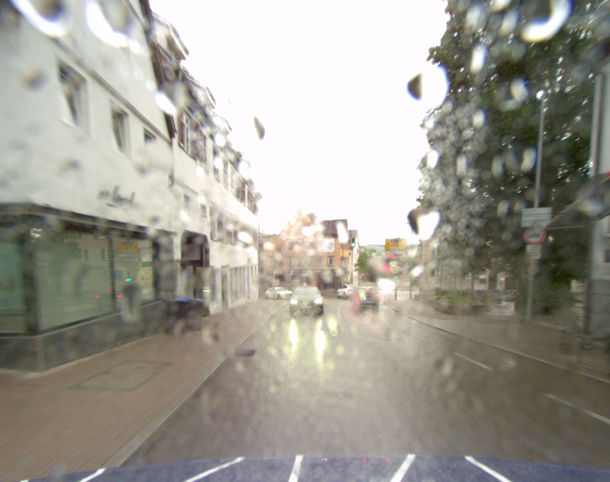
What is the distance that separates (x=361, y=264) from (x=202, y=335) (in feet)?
200

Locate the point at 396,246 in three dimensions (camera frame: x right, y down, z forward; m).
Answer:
(9.28, 0.68, 34.43)

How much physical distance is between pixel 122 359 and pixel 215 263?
31.1 feet

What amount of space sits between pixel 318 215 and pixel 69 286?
61.8 metres

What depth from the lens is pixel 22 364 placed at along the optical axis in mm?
4951

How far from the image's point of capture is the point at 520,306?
46.2ft

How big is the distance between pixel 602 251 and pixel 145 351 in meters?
11.9

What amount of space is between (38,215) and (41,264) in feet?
3.02

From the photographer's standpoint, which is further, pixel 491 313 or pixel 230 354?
pixel 491 313

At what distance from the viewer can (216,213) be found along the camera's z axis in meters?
17.2

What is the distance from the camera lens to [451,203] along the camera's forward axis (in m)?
15.0

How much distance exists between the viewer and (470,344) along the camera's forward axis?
8.99m

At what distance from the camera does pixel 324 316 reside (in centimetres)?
1653

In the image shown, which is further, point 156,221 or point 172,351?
point 156,221

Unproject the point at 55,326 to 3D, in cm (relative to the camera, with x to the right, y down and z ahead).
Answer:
(-461, 157, 584)

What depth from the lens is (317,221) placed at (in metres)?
56.9

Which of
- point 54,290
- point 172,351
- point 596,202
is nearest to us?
point 54,290

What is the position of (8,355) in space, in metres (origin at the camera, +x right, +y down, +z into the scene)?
(-4.69, 1.80, 4.94)

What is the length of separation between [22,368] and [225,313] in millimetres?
12959

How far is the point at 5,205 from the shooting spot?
5.18 meters

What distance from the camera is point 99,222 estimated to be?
7011 mm

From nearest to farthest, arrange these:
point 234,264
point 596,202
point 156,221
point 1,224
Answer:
1. point 1,224
2. point 596,202
3. point 156,221
4. point 234,264

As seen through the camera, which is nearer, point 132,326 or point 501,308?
point 132,326
